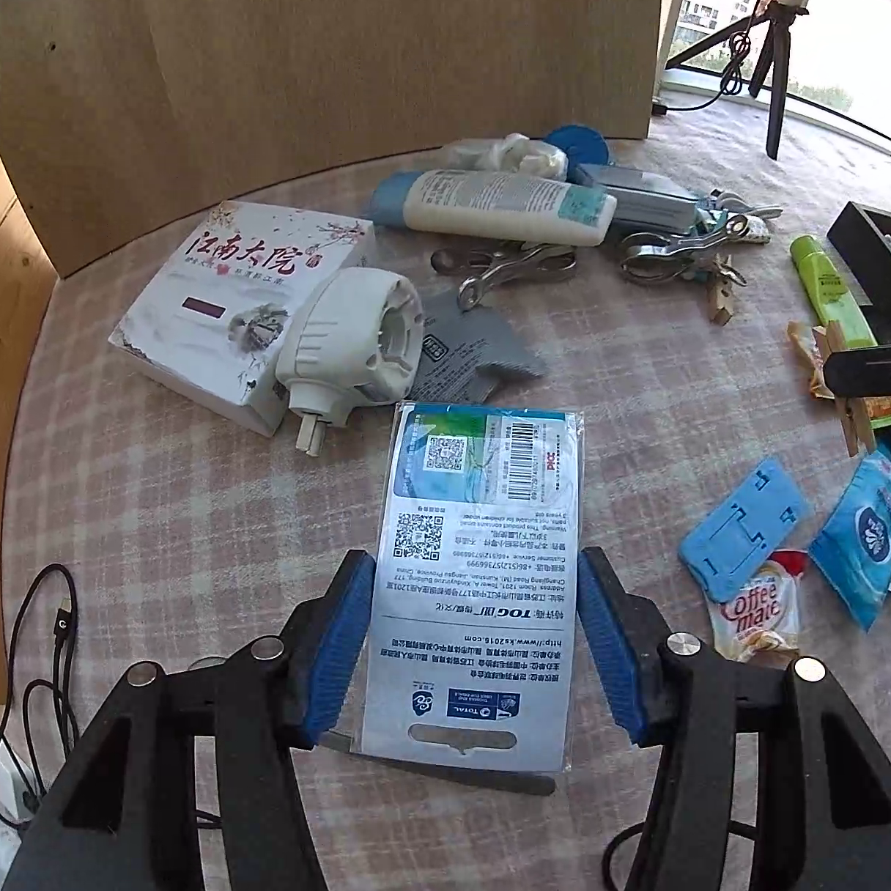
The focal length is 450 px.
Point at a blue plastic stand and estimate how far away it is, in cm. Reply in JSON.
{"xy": [747, 531], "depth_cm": 18.1}
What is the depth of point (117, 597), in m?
0.170
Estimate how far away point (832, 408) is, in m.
0.216
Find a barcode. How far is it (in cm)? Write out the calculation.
Position in the image: (521, 461)
Edge pixels: (520, 500), (522, 423)
Size in pixels = √((522 - 520)² + (500 - 423)²) = 77 px
Real size ≈ 2.3 cm
Distance = focal length · real size / size in pixels = 450 · 2.3 / 77 = 13.4 cm
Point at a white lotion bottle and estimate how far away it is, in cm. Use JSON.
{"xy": [505, 203], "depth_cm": 20.7}
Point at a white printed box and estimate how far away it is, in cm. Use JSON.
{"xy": [242, 289], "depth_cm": 19.6}
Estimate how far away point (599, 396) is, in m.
0.215
